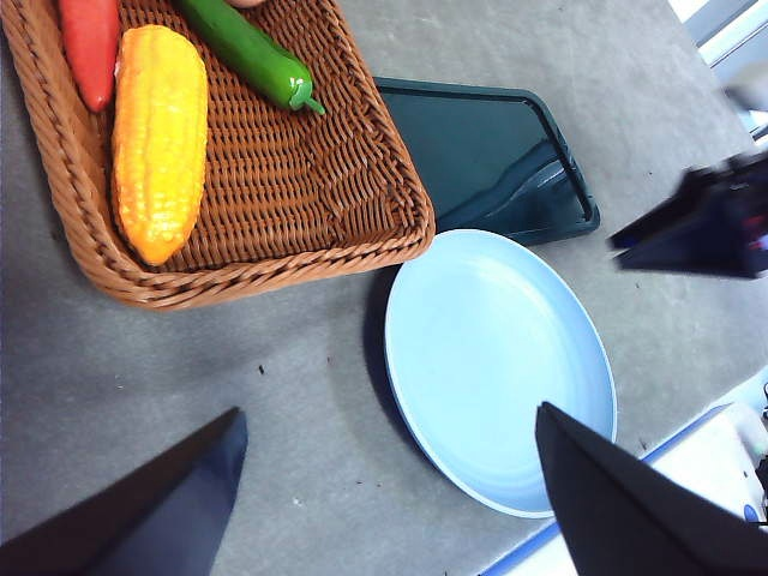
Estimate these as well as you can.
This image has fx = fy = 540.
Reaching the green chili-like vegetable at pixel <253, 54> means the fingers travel 9.0 cm to the left, 8.9 cm up and 27.3 cm forward.
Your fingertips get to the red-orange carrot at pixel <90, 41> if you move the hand 16.3 cm to the left, 9.3 cm up and 21.5 cm forward.
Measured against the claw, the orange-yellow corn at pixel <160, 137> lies left.
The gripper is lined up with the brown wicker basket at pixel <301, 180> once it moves 6.2 cm to the left and 1.1 cm up.
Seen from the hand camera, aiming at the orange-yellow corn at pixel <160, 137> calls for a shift up.
